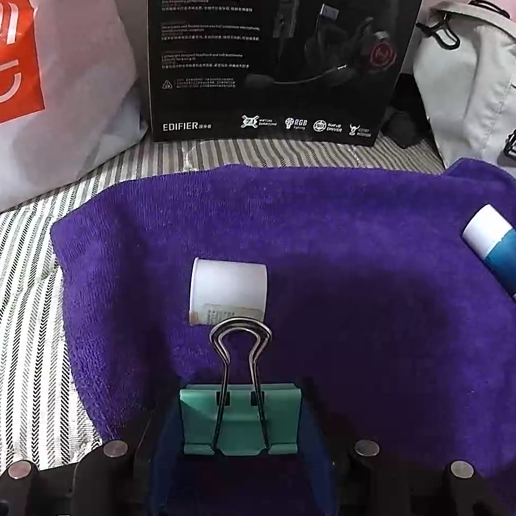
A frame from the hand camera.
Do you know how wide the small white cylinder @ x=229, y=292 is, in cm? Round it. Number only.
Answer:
3
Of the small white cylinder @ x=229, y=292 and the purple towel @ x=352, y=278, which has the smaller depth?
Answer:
small white cylinder
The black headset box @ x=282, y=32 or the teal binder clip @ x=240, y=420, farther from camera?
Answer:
black headset box
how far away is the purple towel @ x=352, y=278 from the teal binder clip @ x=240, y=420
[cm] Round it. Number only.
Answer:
11
